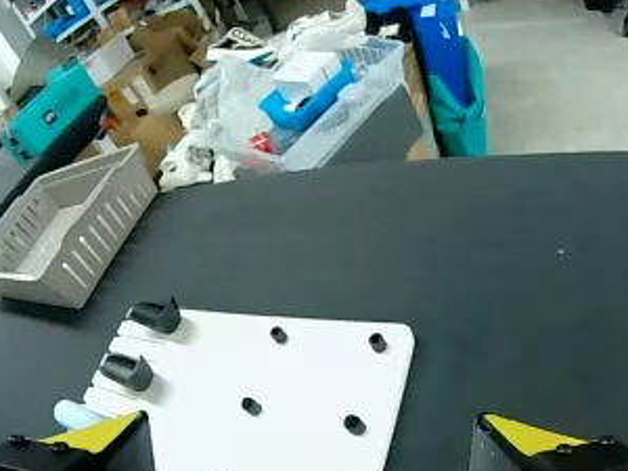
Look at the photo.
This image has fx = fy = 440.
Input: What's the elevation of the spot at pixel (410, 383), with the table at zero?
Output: 0.0 in
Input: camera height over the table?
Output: 10.5 in
